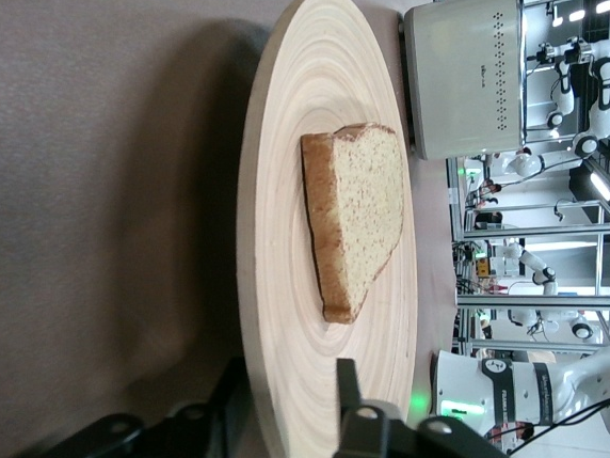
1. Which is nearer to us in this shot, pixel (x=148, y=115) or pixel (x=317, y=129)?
pixel (x=148, y=115)
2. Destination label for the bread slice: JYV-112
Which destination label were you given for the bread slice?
JYV-112
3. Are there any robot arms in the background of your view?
Yes, several white ones.
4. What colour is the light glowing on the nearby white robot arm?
The light on it is green.
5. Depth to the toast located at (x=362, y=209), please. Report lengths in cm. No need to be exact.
27
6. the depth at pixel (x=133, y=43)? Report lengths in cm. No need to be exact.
15
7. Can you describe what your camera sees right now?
A slice of bread lies on a round wooden board on a brownish table, with the dark gripper fingers reaching in at the edge. A pale toaster-like appliance stands beyond the board. White robot arms and metal frames fill the background, and the whole view appears turned sideways.
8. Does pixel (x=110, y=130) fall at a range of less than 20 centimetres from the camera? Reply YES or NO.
YES.
